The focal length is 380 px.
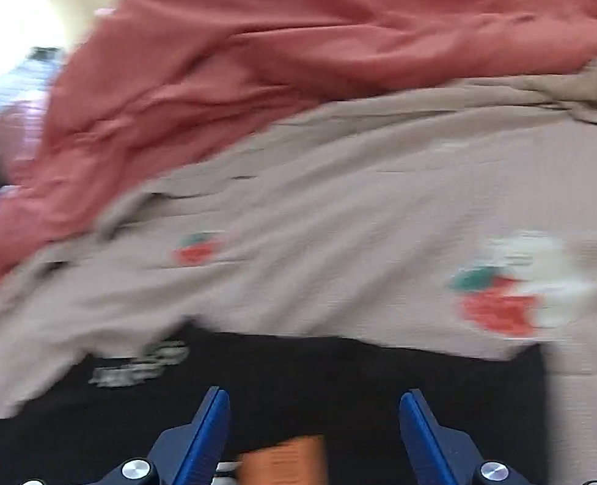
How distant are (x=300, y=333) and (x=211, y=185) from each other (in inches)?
11.45

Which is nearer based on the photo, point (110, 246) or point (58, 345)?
point (58, 345)

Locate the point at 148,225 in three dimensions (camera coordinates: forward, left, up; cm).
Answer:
(48.6, 20.5, 2.8)

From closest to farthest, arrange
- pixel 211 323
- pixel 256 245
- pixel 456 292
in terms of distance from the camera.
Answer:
1. pixel 456 292
2. pixel 211 323
3. pixel 256 245

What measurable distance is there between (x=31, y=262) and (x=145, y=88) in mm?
338

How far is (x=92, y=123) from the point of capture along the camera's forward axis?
0.544 meters

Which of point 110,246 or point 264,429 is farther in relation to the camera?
point 110,246

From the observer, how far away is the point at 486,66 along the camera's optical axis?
0.390m

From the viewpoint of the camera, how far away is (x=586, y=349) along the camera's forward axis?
0.161 metres

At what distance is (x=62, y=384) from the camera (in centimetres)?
30.2

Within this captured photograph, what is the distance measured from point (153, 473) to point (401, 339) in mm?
185

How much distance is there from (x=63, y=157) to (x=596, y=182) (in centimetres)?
73.2

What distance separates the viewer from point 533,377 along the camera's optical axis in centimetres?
16.3

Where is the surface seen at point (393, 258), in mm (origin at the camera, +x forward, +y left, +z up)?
(277, -72, -11)

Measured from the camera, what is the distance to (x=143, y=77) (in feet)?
1.660

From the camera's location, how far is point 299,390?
213mm

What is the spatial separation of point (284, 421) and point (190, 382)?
8.8 cm

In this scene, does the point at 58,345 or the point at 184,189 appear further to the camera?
the point at 184,189

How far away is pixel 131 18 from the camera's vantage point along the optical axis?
46.6 cm

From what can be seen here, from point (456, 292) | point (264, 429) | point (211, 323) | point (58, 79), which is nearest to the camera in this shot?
point (264, 429)

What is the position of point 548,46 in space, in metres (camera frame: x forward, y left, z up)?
(0.350, -0.306, 0.266)

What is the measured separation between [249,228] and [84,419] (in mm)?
242

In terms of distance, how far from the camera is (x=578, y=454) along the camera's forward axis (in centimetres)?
12.4
